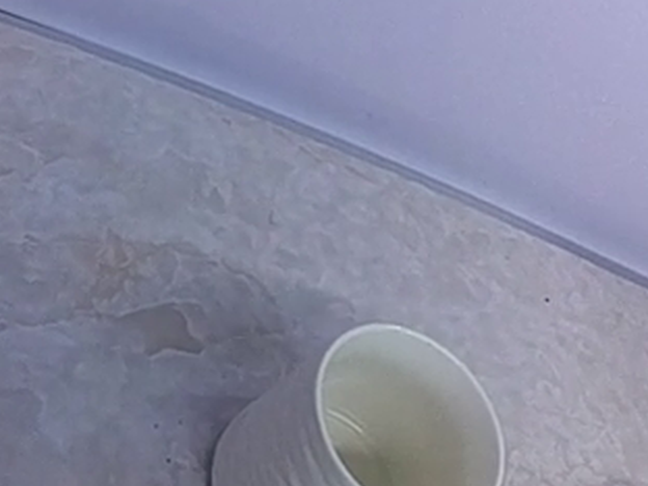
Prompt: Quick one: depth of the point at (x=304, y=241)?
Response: 43.6 cm.

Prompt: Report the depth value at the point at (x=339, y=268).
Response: 43.9 cm.

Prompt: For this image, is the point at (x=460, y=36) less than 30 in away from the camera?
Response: Yes.

